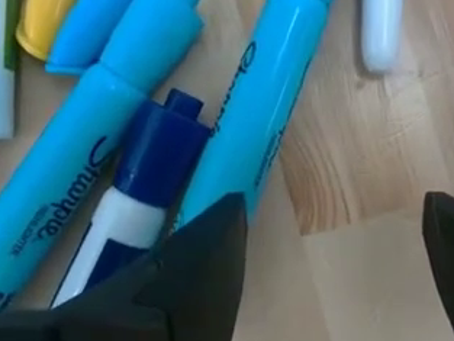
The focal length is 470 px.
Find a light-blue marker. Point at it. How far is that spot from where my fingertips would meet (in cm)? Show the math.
Where the fingertips would meet: pixel (336, 208), depth ≈ 10.9 cm
Light-blue marker: pixel (241, 151), depth ≈ 11.2 cm
Ahead = object depth - fingertip depth = 11.2 - 10.9 = 0.3 cm
Right of the fingertips ≈ -2.2 cm
Down from the fingertips ≈ -1.3 cm
Total distance = sqrt(ahead^2 + right^2 + down^2) = sqrt(0.3^2 + (-2.2)^2 + (-1.3)^2) = 2.6 cm
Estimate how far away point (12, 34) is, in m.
0.120
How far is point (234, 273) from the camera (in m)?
0.091
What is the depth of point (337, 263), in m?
0.127
